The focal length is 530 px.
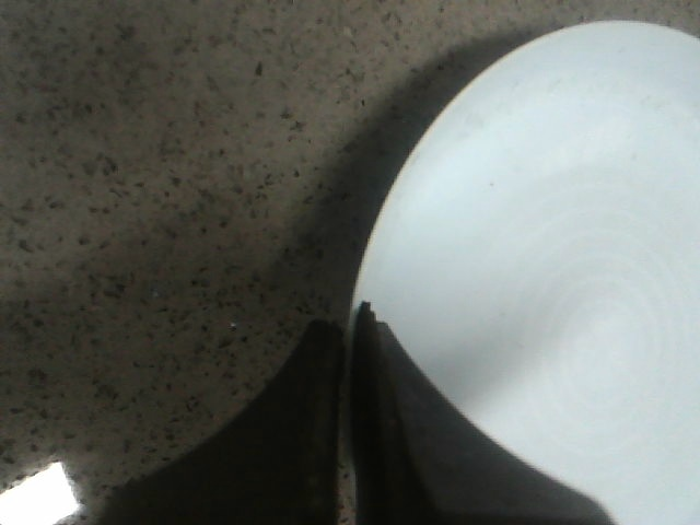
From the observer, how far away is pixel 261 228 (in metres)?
0.14

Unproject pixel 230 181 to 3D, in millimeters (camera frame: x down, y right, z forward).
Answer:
(-15, -32, 143)

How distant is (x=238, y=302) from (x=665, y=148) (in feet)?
0.49

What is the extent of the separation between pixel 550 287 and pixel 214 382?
0.351 ft

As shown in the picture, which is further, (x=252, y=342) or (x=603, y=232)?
(x=603, y=232)

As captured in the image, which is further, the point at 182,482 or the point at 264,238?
the point at 264,238

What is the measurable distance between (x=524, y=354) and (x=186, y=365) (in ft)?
0.33

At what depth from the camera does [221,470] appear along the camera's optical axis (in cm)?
6.3

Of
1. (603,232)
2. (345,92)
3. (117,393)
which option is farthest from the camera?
(603,232)

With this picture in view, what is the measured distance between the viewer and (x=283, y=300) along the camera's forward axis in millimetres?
146

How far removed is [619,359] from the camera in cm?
18.3

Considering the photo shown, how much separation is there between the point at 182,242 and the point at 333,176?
4.4 cm

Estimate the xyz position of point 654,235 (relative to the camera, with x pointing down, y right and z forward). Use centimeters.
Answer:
(-0.1, 10.5, 18.7)

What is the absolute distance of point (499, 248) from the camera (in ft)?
0.54

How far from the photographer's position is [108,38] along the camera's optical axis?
13.5cm

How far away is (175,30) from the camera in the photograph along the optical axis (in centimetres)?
14.1

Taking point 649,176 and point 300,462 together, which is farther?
point 649,176

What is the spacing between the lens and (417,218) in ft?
0.50

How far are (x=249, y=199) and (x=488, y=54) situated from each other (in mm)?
89

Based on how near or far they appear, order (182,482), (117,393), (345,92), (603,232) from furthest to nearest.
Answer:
(603,232)
(345,92)
(117,393)
(182,482)

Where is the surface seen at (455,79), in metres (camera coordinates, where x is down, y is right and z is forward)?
(-0.049, 0.032, 0.165)

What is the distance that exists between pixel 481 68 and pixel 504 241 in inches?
2.15

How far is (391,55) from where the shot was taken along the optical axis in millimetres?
159
